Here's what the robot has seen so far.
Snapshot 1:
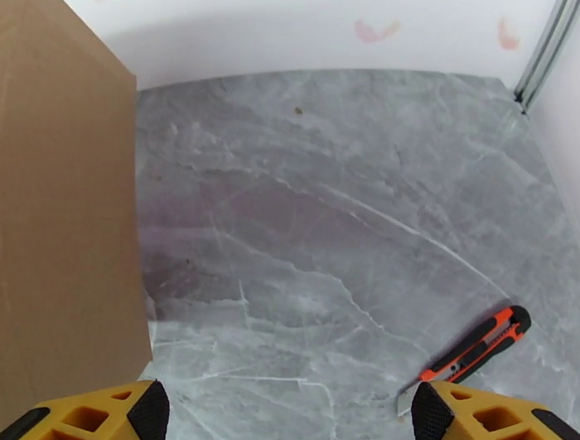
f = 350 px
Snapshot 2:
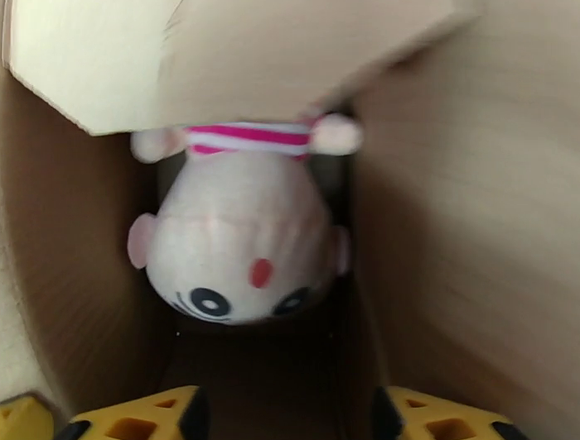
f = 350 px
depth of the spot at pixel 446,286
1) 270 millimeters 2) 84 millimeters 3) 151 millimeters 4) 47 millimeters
2

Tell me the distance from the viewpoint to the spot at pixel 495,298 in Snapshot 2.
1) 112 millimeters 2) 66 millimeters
2

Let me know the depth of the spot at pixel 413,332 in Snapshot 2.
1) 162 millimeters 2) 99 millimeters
2

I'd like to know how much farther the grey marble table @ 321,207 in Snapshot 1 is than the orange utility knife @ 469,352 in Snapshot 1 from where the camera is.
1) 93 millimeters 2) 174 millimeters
1

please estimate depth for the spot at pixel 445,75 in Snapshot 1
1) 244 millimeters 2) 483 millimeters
2

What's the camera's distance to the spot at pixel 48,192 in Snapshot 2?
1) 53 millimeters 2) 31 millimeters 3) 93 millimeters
3

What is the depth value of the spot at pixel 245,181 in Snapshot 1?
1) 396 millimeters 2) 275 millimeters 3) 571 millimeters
1

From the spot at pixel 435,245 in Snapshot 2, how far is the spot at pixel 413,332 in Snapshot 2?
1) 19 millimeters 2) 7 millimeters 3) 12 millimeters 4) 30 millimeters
4

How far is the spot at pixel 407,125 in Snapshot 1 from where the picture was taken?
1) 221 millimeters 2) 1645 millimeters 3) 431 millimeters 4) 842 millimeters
3

